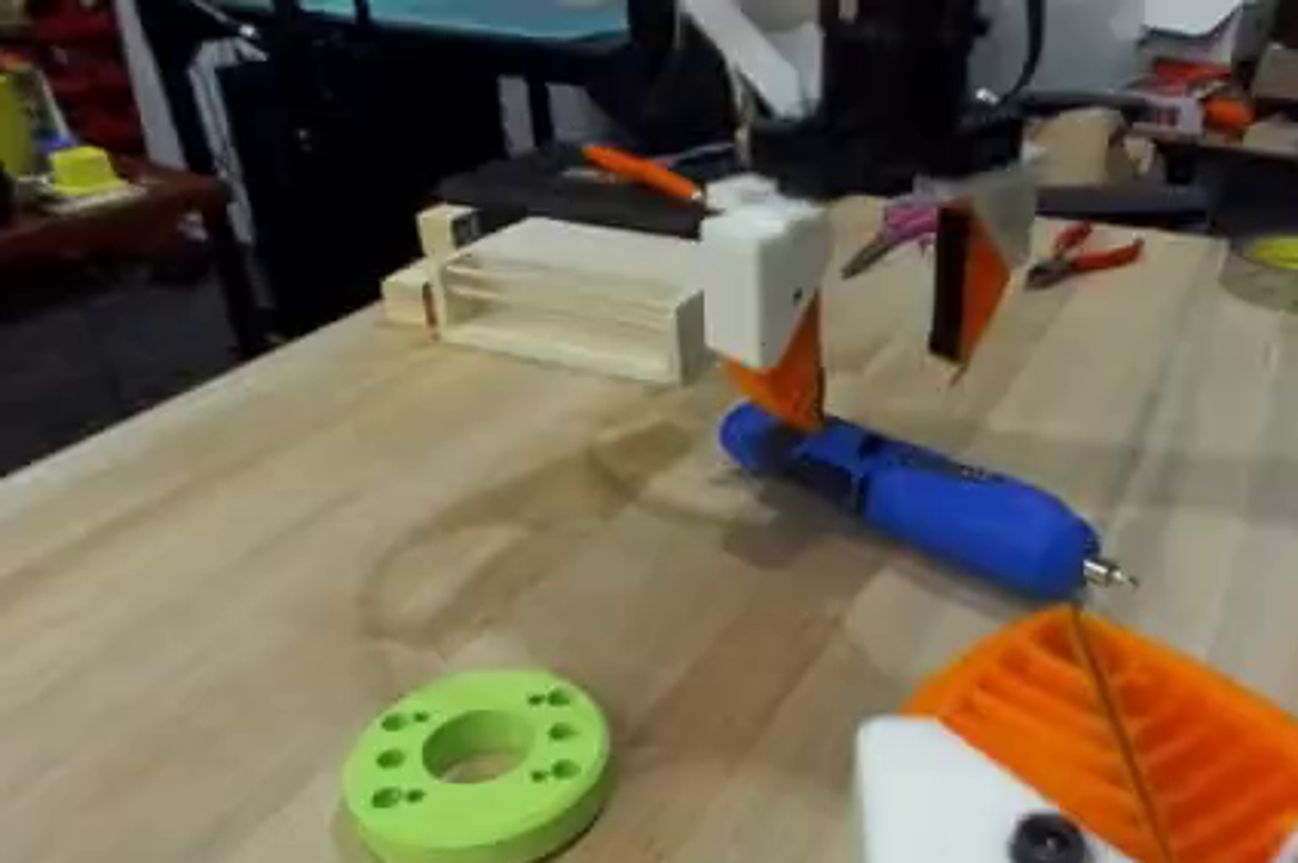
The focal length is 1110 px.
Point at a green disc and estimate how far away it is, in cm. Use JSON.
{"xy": [479, 769], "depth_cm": 39.8}
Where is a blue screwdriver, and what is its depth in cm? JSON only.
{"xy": [968, 515], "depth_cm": 47.9}
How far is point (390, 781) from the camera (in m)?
0.368
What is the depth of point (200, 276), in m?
3.375
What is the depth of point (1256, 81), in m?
2.134
